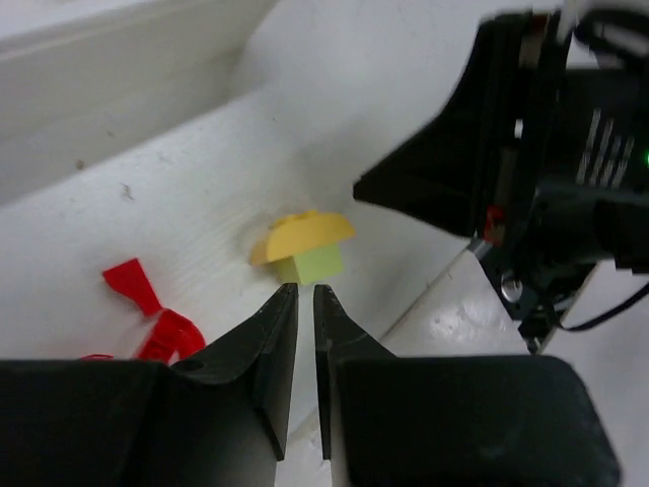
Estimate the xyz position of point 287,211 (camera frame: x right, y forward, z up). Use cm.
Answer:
(-2.7, 27.3, 2.6)

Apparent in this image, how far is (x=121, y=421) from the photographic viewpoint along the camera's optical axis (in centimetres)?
3.0

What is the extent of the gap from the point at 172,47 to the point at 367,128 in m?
0.156

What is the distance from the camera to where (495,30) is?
0.159 metres

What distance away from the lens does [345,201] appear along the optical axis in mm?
296

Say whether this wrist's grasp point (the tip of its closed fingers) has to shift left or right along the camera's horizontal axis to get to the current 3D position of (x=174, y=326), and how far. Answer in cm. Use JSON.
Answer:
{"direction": "left", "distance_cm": 7.8}

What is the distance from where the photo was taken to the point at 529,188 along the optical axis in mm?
171

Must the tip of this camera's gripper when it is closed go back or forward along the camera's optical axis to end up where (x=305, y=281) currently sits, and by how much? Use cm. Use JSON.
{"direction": "forward", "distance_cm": 9.0}

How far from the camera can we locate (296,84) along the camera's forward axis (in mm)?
287

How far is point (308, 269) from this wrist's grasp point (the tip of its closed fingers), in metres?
0.092

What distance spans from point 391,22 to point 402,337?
0.264m

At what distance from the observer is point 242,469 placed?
6.7 cm

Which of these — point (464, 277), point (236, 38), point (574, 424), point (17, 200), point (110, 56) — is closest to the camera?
point (574, 424)

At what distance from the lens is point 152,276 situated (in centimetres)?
22.8

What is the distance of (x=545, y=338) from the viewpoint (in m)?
0.387

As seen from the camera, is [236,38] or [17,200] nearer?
[17,200]

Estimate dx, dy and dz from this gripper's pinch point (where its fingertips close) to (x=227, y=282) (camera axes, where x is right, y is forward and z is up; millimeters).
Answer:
(-56, 99, -5)

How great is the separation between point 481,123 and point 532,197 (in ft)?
0.133

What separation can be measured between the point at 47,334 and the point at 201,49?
17.8cm

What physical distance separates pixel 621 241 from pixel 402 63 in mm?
227

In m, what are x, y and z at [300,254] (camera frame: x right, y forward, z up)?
(-0.016, 0.240, -0.003)

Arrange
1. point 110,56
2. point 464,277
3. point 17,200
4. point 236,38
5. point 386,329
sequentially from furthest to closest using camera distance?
point 464,277 > point 386,329 > point 236,38 > point 17,200 > point 110,56

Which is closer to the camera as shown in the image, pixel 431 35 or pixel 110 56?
pixel 110 56

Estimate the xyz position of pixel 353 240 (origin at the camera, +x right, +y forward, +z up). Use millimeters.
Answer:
(20, 295, 6)

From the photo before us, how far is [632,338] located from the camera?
1.512ft

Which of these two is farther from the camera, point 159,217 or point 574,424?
point 159,217

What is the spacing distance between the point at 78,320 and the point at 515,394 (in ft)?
0.759
